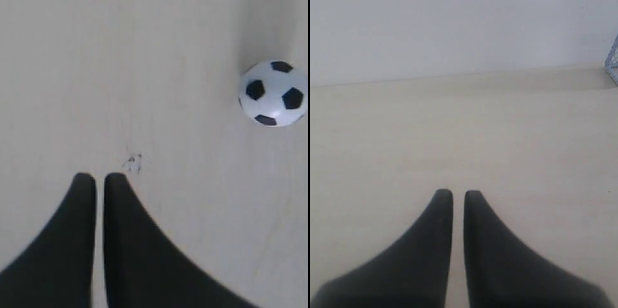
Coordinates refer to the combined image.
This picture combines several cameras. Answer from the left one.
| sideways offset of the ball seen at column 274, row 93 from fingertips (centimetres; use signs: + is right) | 8.3 |
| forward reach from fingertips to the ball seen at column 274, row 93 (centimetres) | 8.4 |
